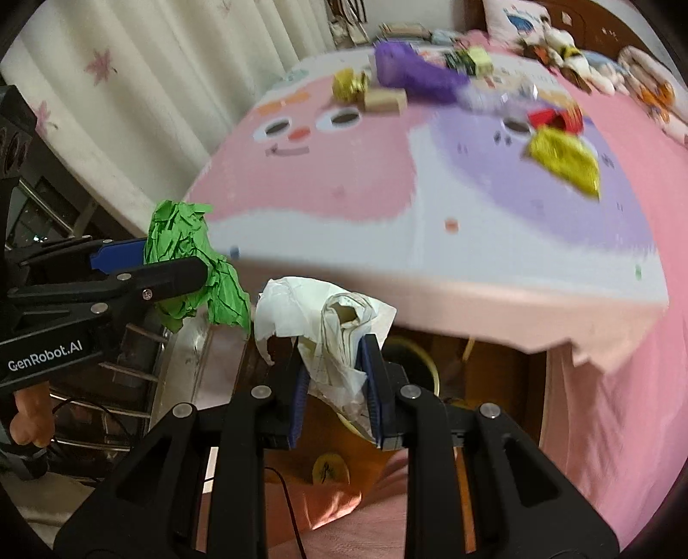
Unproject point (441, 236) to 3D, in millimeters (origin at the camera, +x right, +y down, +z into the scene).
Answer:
(88, -27, 208)

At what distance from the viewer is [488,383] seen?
0.657 m

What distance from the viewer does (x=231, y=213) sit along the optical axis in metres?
0.289

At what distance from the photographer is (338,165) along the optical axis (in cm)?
28.0

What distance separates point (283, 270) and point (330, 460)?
69.3cm

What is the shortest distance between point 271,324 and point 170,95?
0.498 m

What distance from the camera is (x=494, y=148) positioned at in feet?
0.788

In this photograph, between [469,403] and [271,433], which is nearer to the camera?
[271,433]

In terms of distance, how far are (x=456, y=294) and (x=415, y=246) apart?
52mm

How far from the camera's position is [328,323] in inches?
4.22

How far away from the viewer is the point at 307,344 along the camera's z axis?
107mm

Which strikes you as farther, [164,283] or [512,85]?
[512,85]

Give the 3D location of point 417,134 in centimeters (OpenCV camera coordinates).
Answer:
(9.7, -16.2, 27.8)

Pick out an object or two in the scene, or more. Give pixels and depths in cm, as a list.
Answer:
- green paper [178, 235]: 13.7 cm
- white paper wad [331, 318]: 10.8 cm
- bin [425, 361]: 54.9 cm

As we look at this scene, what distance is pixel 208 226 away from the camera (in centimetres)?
29.0

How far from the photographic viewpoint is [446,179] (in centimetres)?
23.4

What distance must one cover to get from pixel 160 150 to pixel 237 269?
29.9 centimetres

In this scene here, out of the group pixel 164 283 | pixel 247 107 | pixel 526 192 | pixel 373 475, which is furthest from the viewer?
pixel 373 475
